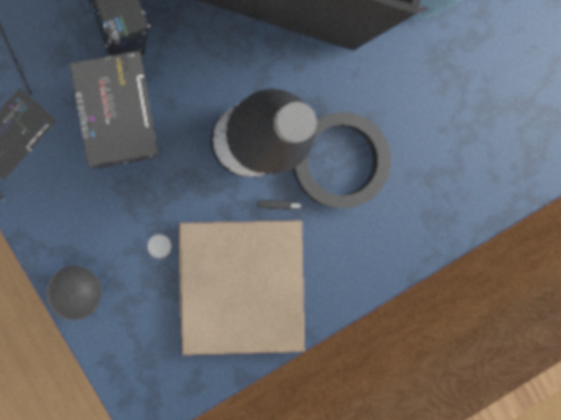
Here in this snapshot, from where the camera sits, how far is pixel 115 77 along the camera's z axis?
82.9cm

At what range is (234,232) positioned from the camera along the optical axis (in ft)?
3.239

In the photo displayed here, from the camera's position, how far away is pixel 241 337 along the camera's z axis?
99.1cm

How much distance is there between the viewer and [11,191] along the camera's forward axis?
38.14 inches

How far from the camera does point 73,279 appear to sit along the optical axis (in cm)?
93.2

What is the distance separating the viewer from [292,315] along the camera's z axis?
1.000 m

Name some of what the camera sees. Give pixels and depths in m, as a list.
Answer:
- box (241, 287): 0.990 m

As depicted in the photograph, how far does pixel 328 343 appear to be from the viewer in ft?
4.125
